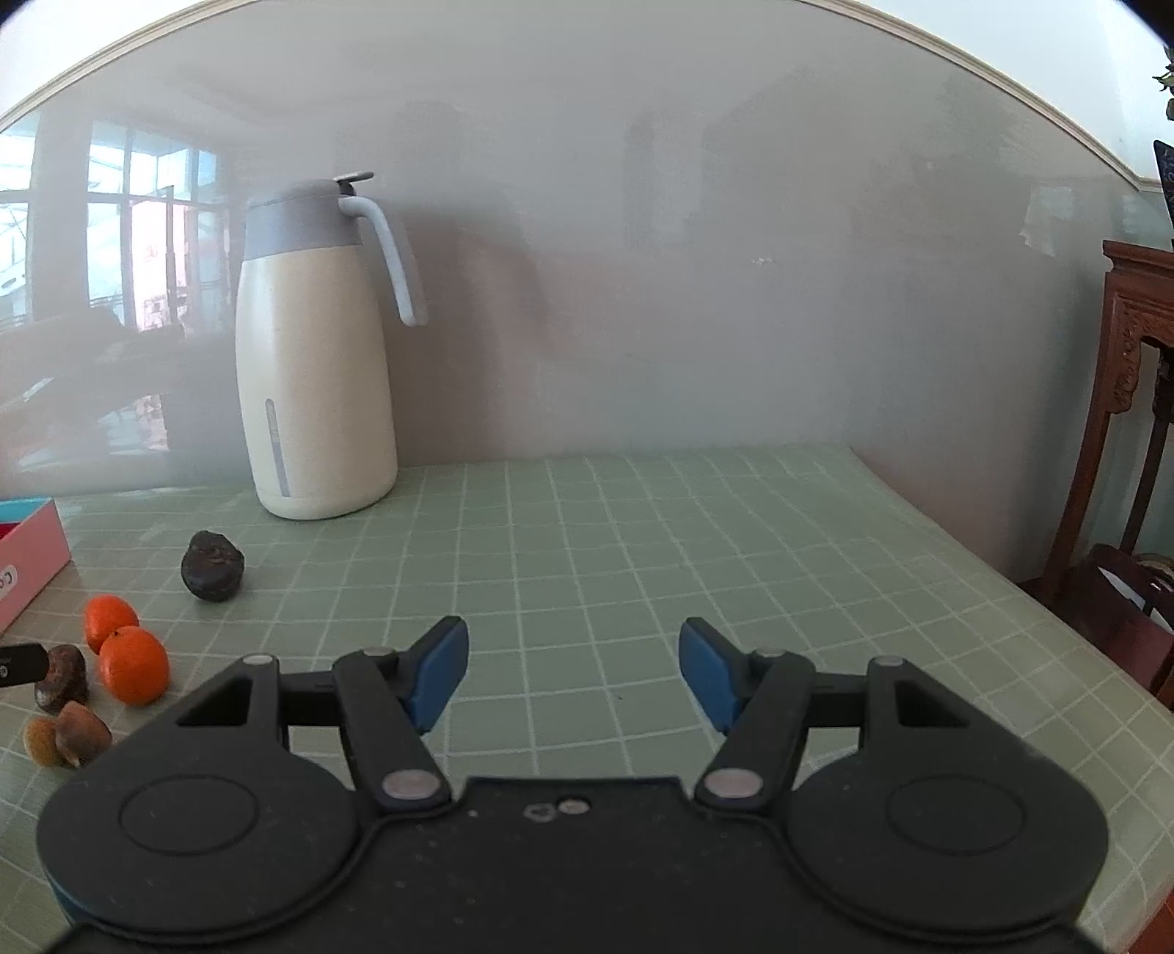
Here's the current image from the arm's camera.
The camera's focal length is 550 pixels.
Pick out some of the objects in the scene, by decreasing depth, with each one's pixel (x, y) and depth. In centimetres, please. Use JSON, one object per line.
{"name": "white thermos jug", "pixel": [312, 370], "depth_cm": 36.4}
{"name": "black plastic object", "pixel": [212, 569], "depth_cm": 29.6}
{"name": "black plastic object", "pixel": [879, 811], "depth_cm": 4.8}

